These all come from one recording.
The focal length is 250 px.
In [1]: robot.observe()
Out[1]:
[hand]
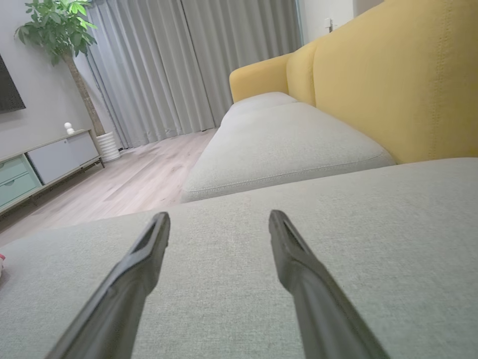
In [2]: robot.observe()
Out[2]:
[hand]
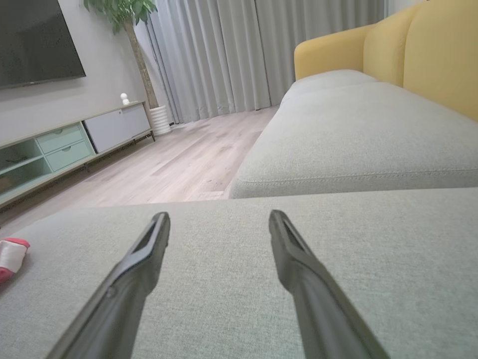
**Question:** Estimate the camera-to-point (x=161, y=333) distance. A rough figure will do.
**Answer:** about 0.2 metres

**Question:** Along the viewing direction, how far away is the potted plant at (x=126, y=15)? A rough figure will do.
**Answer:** about 2.9 metres

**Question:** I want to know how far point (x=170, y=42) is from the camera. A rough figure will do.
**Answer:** about 3.6 metres

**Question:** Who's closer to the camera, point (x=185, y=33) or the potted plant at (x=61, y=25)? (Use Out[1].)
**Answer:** the potted plant at (x=61, y=25)

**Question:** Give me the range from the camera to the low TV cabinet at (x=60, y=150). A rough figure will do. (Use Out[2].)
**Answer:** about 1.9 metres

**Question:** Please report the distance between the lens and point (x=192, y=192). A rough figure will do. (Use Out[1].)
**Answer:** about 0.6 metres

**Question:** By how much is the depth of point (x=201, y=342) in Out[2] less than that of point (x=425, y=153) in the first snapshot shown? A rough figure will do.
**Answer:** 0.4 metres

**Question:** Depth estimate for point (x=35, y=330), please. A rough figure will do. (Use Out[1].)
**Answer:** about 0.2 metres

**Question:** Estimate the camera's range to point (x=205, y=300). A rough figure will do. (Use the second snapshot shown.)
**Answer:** about 0.2 metres

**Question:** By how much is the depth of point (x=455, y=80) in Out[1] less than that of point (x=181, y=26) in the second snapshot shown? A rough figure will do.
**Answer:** 3.0 metres

